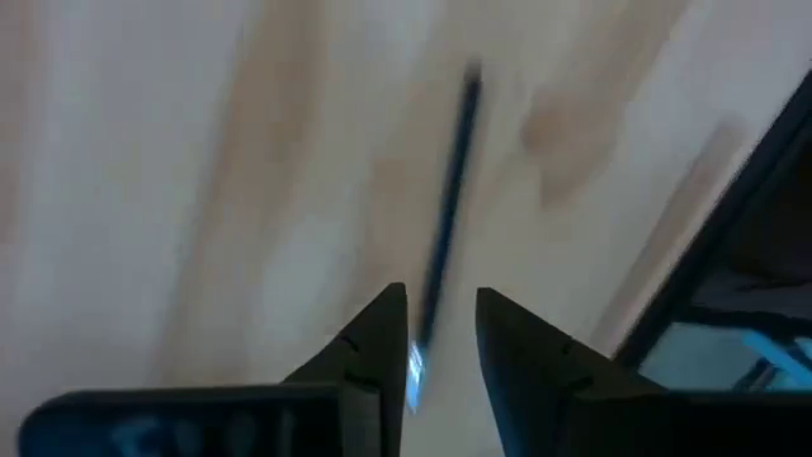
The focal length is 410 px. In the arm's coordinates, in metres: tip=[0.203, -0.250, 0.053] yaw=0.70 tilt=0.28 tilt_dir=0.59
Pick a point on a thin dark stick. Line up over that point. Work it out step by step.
Thin dark stick: pixel (447, 202)
Where the gripper would land: (402, 239)
Gap right in the picture ≈ 0.017 m
Gap up in the picture ≈ 0.013 m
Picture right, in the arm's axes = (cos(yaw), sin(yaw)) = (cos(0.70), sin(0.70)) = (0.765, 0.644)
Picture up, in the arm's axes = (-sin(yaw), cos(yaw)) = (-0.644, 0.765)
Move = gap right × picture right + gap up × picture up = 0.017 × (0.765, 0.644) + 0.013 × (-0.644, 0.765) = (0.005, 0.021) m
New position = tip + move = (0.203, -0.250) + (0.005, 0.021) = (0.208, -0.229) m
Distance to move = √(0.005² + 0.021²) = 0.022 m
Lined up before moving (within 0.02 m)? 0.022 ≥ 0.02, so no
